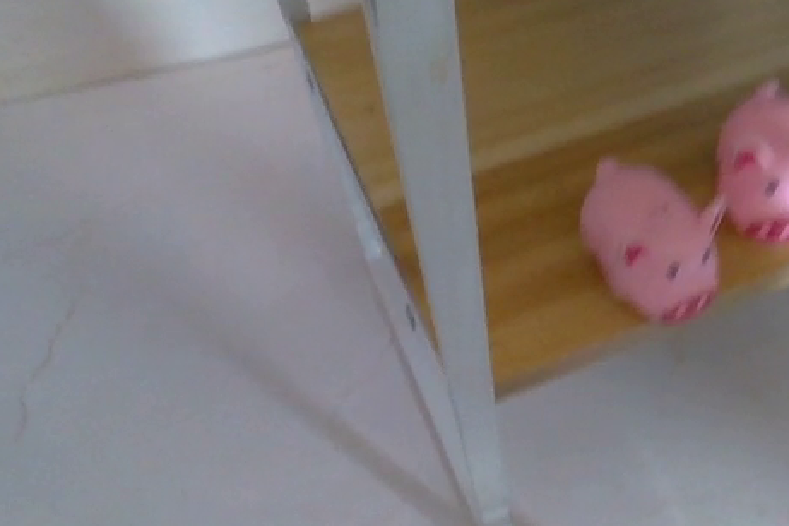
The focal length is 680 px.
Is the figurines under 2 cm wide? -> No.
Considering only horizontal position, should the figurines be moved right or left to be centred in the frame? -> left
